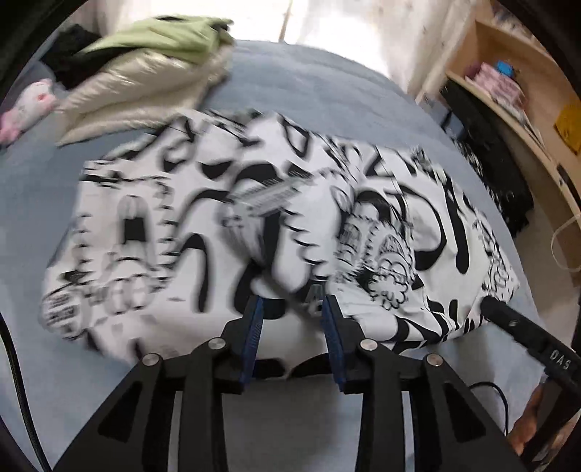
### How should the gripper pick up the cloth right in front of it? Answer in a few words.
Pinch a raised fold, then lift slowly.

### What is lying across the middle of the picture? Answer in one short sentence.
It is a rumpled piece of white fabric with a black pattern.

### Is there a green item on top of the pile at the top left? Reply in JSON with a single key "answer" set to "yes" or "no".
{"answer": "yes"}

### The point near <145, 90> — depth (millimeters)?
195 mm.

